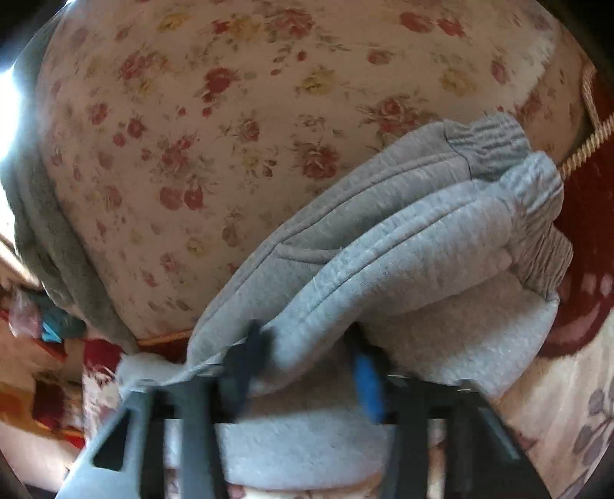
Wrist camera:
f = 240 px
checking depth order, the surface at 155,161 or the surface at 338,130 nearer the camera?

I'd say the surface at 338,130.

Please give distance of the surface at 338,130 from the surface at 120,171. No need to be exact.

It comes to 9 inches.

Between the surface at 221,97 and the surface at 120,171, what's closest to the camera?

The surface at 221,97 sits closer.

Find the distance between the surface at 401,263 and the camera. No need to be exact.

It's 3 inches away.

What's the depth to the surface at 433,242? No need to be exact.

It's roughly 3 inches from the lens.

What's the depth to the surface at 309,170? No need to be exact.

About 6 inches from the camera.

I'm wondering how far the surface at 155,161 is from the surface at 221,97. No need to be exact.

Estimated: 3 inches.

